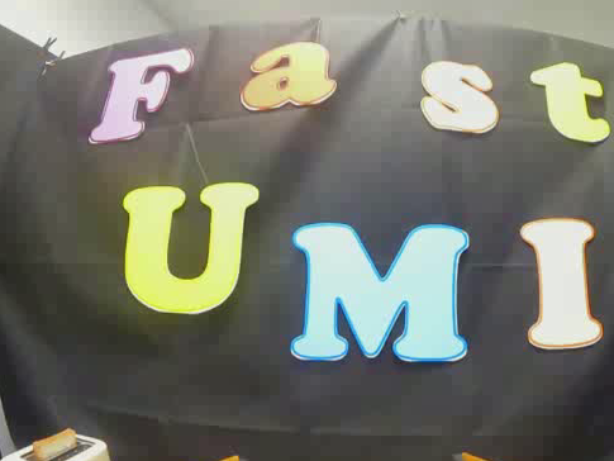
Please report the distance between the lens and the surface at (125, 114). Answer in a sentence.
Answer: The surface at (125, 114) has a depth from the camera of 102.3 cm.
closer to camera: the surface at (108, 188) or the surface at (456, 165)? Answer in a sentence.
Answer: Between the surface at (108, 188) and the surface at (456, 165), the one more in the foreground is the surface at (456, 165).
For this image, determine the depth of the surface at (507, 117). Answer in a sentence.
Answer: The surface at (507, 117) lies at roughly 82.3 cm from the camera.
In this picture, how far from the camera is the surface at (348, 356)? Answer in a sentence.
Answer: From the lens, the surface at (348, 356) is about 74.0 cm away.
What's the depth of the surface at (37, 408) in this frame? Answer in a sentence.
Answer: The depth of the surface at (37, 408) is 84.5 cm.
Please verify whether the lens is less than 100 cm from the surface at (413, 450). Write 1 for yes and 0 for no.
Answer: 1
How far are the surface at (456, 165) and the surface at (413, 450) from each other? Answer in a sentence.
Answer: Going straight from the surface at (456, 165) to the surface at (413, 450) covers 66.0 cm.
